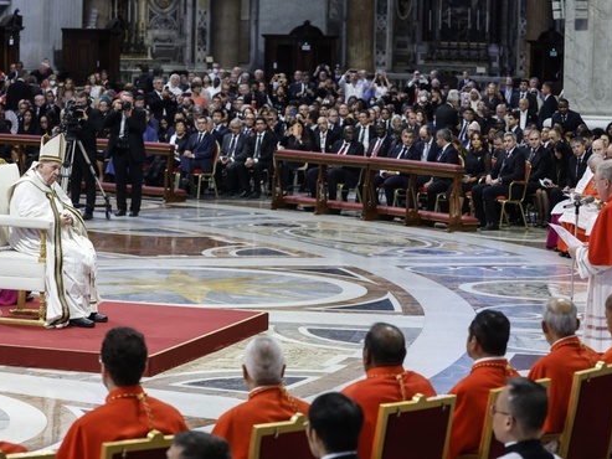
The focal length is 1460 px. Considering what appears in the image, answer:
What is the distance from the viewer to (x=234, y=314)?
12.0m

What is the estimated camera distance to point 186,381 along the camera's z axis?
10.2 m

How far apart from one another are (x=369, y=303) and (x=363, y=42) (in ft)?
80.0

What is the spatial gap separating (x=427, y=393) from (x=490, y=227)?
1296cm

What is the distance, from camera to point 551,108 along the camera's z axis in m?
25.2

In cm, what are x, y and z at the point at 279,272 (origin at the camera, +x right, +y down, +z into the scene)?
(-27, 45, 1525)

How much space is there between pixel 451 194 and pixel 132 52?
19.4 metres

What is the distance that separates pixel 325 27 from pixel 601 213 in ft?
91.0

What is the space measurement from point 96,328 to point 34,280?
60 centimetres

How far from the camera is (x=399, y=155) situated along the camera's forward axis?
20409 mm

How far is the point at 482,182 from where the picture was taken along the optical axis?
64.3 feet

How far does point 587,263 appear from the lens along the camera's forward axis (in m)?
10.9

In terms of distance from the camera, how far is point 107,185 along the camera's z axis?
72.0 feet

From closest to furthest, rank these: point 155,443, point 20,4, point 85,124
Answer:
1. point 155,443
2. point 85,124
3. point 20,4

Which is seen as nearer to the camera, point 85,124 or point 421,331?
point 421,331

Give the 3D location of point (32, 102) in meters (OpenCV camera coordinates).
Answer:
(-4.87, -2.27, 25.94)

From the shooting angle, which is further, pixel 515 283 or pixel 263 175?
pixel 263 175

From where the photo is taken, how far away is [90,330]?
11.2 metres

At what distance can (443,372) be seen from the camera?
34.7 ft

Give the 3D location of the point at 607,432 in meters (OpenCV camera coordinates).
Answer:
(1.46, 0.98, 7.05)

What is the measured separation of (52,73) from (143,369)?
999 inches

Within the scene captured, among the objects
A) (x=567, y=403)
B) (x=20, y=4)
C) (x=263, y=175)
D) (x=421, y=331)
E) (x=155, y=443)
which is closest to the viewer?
(x=155, y=443)
